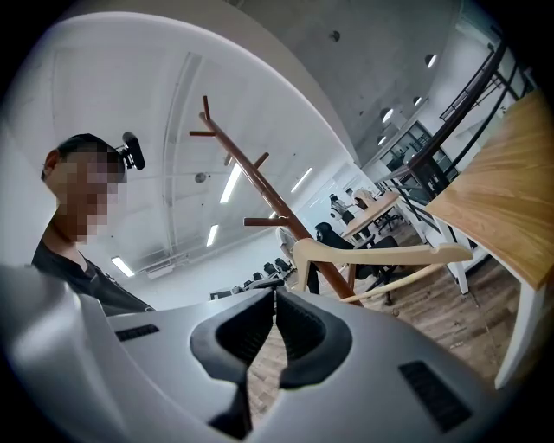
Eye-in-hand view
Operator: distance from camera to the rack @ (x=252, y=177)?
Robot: About 0.32 meters.
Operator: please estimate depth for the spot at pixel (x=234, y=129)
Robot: About 2.30 meters.
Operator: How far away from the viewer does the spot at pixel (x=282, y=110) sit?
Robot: About 2.50 meters.
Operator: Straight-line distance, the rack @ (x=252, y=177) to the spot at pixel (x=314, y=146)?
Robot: About 5.05 meters.
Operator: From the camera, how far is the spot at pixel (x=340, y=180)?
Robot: About 4.99 meters.
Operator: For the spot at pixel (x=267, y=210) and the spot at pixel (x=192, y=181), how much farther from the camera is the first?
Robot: About 3.38 meters.
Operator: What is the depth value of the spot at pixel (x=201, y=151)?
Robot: About 2.24 meters.
